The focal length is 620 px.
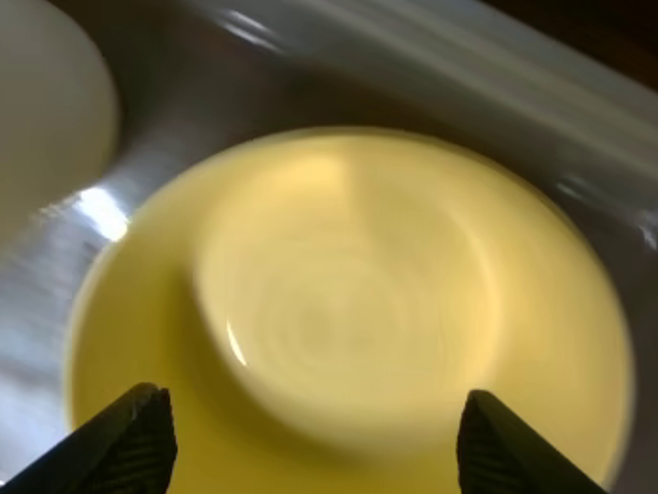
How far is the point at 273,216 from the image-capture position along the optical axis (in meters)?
0.170

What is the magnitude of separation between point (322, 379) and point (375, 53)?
0.312 feet

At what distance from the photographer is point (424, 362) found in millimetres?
185

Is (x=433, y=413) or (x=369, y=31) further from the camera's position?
(x=433, y=413)

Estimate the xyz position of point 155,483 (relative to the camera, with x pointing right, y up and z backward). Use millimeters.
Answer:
(-25, -34, -90)

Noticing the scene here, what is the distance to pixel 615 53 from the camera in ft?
0.532

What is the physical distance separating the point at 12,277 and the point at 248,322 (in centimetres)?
7.0

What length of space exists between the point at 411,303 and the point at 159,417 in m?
0.101

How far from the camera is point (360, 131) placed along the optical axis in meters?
0.164

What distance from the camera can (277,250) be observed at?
0.173 metres

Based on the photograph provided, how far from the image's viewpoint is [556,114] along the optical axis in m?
0.166

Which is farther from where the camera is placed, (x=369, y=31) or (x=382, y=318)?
(x=382, y=318)

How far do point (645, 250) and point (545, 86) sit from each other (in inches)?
2.26

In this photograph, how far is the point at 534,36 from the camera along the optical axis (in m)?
0.160

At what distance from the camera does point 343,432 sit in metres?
0.191

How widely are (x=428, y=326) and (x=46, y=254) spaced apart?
0.368 feet

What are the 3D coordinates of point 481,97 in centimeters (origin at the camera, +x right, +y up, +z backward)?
(4.1, 4.0, -16.5)

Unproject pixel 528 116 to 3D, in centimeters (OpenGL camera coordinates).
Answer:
(5.4, 3.5, -16.6)

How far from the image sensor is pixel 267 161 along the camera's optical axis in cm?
16.3

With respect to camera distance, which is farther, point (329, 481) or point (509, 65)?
point (329, 481)

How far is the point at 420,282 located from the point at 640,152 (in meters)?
0.070
